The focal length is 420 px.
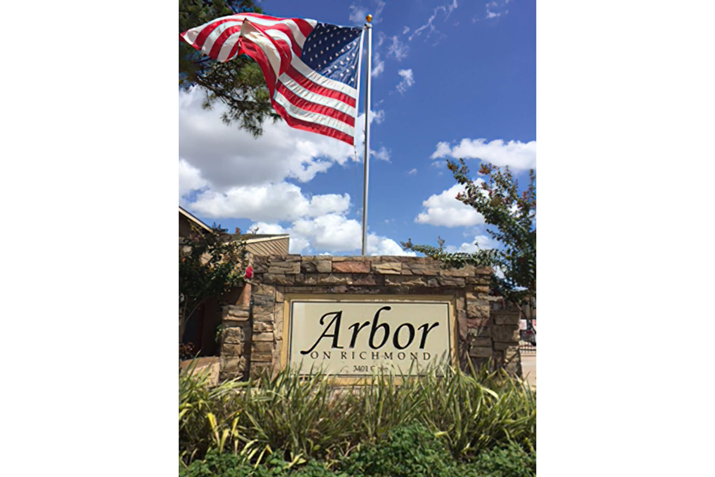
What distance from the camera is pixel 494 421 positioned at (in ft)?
9.76

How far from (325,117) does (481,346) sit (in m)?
2.86

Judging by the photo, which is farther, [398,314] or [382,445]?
[398,314]

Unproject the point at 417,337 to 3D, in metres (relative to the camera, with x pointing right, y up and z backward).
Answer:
(0.54, -0.89, -3.84)

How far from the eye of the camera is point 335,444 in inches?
112

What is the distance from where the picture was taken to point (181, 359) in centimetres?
662

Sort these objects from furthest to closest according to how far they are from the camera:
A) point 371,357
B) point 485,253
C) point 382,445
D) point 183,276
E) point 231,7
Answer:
point 183,276 → point 231,7 → point 485,253 → point 371,357 → point 382,445

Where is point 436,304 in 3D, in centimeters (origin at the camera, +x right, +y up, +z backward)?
(73, -61, -394)

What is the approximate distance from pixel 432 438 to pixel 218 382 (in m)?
2.37

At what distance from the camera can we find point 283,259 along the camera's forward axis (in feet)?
13.3

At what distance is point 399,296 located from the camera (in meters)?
3.93

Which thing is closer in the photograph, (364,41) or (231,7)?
(364,41)

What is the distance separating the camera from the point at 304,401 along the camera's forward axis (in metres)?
3.00

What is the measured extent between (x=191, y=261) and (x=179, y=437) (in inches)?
214

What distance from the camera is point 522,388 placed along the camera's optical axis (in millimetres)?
3393

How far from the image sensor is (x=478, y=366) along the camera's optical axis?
388 centimetres

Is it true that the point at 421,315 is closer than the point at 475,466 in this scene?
No

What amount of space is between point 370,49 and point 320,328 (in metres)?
3.11

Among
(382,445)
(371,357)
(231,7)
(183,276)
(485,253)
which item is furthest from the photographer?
(183,276)

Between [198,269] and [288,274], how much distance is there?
186 inches

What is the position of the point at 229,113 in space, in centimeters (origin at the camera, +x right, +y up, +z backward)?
(-191, 187, -632)

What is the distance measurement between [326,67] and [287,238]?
8.69m

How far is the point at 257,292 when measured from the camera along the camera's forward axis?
4.02 meters
